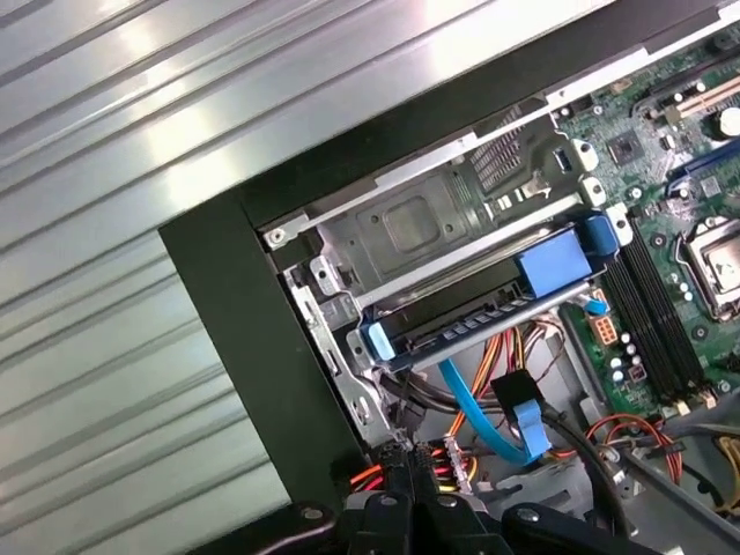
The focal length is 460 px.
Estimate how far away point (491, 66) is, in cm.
18.1
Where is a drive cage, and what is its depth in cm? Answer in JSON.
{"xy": [404, 227], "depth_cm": 35.7}
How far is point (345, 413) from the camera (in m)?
0.192
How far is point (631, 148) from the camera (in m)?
0.338
